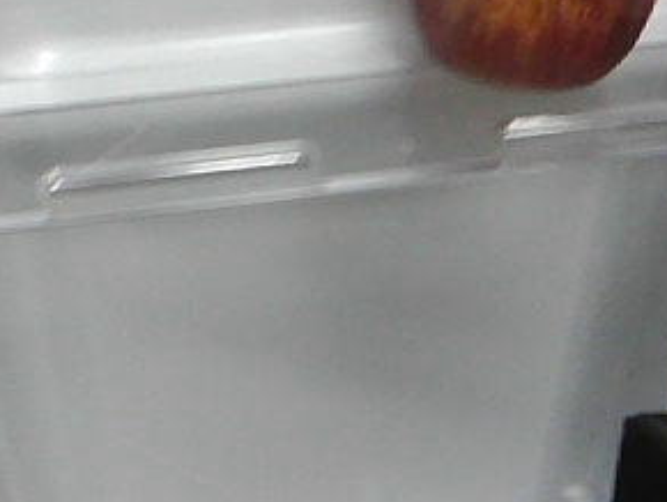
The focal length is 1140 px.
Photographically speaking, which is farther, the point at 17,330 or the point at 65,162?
the point at 17,330

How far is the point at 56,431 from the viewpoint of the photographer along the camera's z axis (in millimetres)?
470

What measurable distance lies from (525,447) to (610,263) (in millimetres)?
121

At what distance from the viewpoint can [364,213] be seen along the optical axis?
0.45 m

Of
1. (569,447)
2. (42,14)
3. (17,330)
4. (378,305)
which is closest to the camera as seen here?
(42,14)

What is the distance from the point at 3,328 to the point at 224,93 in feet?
0.44

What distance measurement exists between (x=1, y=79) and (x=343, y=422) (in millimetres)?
247

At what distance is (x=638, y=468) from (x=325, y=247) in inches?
13.44

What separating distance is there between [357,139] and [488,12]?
60 millimetres

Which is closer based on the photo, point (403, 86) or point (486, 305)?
point (403, 86)

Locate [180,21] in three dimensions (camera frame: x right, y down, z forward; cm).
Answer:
(-4.8, -7.1, 35.1)

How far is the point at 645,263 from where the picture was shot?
1.636ft

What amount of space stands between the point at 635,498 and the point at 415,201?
33.8cm

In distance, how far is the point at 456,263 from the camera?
1.567 feet

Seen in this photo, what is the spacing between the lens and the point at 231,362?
48.1cm

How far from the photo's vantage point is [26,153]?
0.34 m

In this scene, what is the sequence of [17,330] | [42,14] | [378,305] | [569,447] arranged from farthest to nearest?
[569,447] → [378,305] → [17,330] → [42,14]

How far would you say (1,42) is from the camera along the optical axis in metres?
0.34

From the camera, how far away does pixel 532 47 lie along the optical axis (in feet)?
1.07

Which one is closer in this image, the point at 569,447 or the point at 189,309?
the point at 189,309

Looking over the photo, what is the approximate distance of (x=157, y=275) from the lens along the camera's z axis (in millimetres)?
440

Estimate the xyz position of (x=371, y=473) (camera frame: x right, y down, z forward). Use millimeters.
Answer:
(18, 107, 555)

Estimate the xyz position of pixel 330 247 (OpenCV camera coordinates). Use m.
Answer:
(-0.002, -0.001, 0.454)
